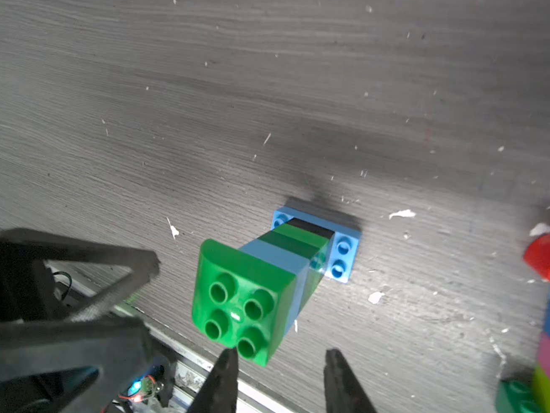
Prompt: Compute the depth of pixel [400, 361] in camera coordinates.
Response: 20.3 cm from the camera.

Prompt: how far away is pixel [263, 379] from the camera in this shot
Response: It's about 25.9 cm away.

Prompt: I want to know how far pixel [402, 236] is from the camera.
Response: Around 19.0 cm.

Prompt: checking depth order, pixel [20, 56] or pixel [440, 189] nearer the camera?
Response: Pixel [440, 189].

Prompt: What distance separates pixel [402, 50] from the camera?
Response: 17.4 cm or so.

